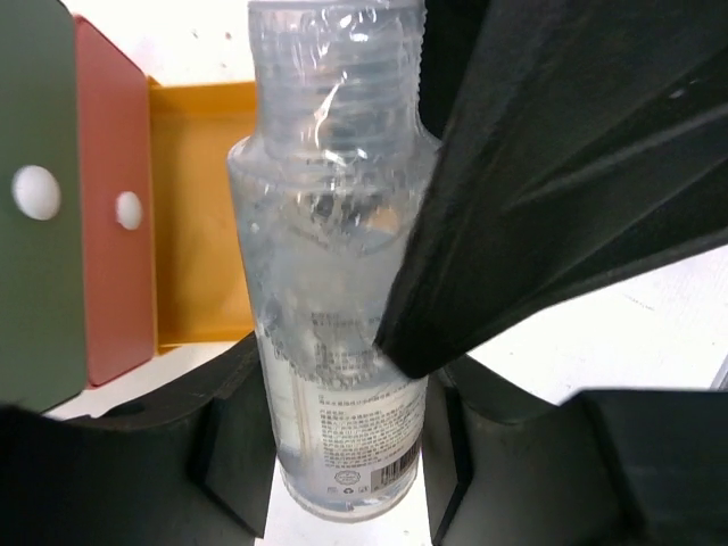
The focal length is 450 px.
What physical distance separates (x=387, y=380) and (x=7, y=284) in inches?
6.47

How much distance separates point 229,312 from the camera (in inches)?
14.36

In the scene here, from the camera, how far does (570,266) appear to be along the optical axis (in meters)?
0.07

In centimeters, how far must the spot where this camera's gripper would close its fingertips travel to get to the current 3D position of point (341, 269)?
7.7

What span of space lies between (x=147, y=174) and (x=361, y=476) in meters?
0.26

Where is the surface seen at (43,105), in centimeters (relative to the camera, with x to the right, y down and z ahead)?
(-14.1, -7.6, 19.2)

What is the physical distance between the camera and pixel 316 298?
0.08 meters

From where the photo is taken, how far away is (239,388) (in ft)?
0.29

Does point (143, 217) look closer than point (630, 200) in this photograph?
No

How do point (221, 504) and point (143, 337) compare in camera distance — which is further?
point (143, 337)

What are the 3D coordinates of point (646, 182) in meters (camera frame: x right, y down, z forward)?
(0.041, -0.014, 0.064)

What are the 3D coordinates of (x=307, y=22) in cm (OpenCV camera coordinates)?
(-0.9, -3.7, 6.4)

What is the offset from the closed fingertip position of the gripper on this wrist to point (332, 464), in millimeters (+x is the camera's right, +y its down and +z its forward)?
(-1, 23, -55)

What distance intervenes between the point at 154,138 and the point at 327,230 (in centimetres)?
34.7

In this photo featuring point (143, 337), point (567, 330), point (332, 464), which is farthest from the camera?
point (567, 330)

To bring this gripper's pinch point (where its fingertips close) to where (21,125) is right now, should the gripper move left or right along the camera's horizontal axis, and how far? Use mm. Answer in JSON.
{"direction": "left", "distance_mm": 134}

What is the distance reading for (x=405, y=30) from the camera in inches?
2.68

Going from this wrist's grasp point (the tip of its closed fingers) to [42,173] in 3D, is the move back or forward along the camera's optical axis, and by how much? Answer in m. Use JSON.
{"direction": "forward", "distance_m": 0.036}

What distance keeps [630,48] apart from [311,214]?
47 millimetres

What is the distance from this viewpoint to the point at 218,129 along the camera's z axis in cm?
35.8

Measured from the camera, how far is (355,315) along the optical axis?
7.9 cm

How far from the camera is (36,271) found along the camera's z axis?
0.18 m

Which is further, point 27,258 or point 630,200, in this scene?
point 27,258

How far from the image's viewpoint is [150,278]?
0.28m

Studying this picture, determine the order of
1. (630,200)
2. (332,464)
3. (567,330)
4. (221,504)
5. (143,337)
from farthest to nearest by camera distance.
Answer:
(567,330) > (143,337) > (332,464) > (630,200) > (221,504)

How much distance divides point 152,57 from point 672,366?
0.50 meters

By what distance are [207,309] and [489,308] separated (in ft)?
1.07
